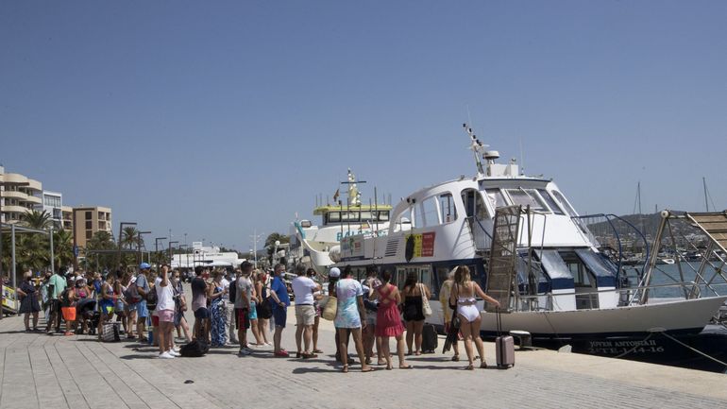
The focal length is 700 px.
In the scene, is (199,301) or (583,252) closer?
(199,301)

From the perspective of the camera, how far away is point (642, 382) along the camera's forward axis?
9180 millimetres

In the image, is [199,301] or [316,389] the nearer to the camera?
[316,389]

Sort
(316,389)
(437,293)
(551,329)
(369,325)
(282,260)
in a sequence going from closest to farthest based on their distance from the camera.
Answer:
(316,389) < (369,325) < (551,329) < (437,293) < (282,260)

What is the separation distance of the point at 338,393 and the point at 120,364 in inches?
177

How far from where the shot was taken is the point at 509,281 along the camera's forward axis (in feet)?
46.5

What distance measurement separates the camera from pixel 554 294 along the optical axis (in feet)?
43.8

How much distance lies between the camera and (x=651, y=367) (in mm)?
10273

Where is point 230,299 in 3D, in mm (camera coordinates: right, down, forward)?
(-2530, 1819, 13359)

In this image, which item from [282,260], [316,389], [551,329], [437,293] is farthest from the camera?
[282,260]

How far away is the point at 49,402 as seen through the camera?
830cm

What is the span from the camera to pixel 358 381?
9.70 m

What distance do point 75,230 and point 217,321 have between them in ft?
80.4

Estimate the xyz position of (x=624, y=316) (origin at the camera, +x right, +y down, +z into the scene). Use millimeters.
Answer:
(4764, 2050, 12781)

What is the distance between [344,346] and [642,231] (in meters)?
8.57

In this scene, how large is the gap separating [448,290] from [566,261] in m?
4.85

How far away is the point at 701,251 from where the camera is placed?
13.6 meters

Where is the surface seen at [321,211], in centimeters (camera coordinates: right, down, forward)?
(-228, 36, 3797)

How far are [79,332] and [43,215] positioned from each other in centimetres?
6014

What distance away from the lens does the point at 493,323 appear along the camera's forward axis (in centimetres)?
1527

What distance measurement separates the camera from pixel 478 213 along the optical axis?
54.2 feet

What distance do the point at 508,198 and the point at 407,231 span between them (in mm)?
3016

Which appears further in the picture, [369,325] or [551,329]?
[551,329]
